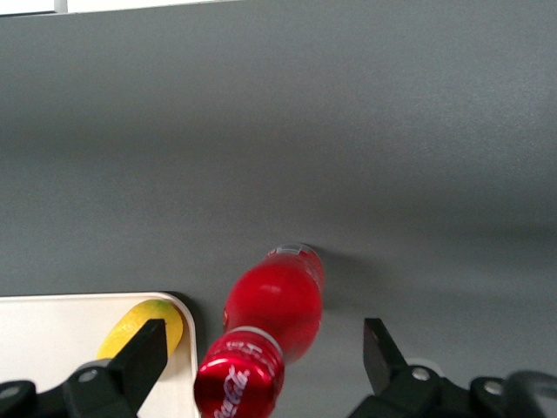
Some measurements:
**Question:** how far is pixel (228,57) from the coke bottle @ (274,306) in real life
Tell me briefly.
**Answer:** I'd say 22.6 cm.

**Question:** Depth estimate for pixel (228,57), please. Tell me briefly.
**Answer:** 28.7 cm or so.

**Question:** Can you tell how far the coke bottle @ (274,306) is from the camera? Tell me briefly.
**Answer:** 14.8 cm from the camera.

**Question:** Depth check: which is nearer the camera, pixel (306,328) or pixel (327,143)? Tell me briefly.
**Answer:** That's pixel (306,328).

**Question:** Estimate the camera's range to pixel (237,85). Tell me briefly.
**Answer:** 28.6 cm or so.

**Question:** Give the depth of pixel (433,90) relative to the camera. Tell me briefly.
**Answer:** Approximately 27.0 cm.

**Question:** what is distance of pixel (332,78) to the camera
Tell me briefly.
**Answer:** It's 27.8 cm away.

**Question:** What distance separates pixel (50,75) from the camera? Tell me briefly.
**Answer:** Pixel (50,75) sits about 30.3 cm away.

